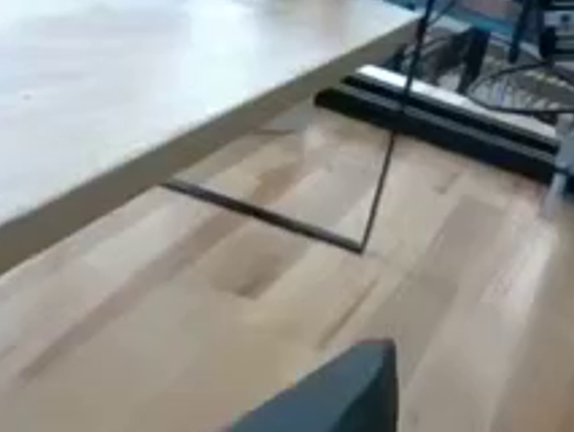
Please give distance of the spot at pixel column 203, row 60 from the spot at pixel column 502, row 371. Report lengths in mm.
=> around 233 millimeters
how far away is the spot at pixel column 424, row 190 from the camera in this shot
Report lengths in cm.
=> around 65.2 centimeters
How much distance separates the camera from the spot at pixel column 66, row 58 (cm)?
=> around 28.8 centimeters
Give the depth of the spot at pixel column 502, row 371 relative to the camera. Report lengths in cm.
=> around 44.6 centimeters
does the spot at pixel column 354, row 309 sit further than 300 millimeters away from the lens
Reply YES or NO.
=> YES
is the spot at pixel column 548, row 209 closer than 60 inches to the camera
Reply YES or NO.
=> YES
